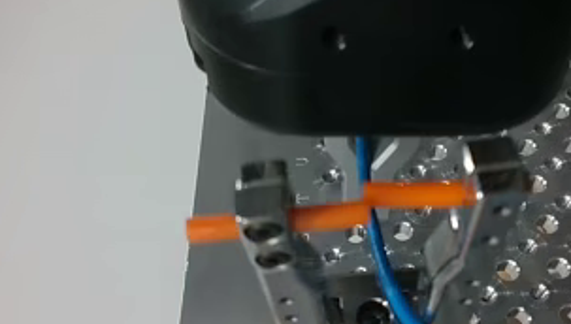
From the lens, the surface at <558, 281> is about 0.22m away.
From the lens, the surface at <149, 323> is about 0.24m away.
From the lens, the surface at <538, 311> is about 0.21m away.
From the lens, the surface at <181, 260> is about 0.25m away.
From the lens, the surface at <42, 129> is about 0.31m away.
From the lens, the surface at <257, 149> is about 0.27m away.
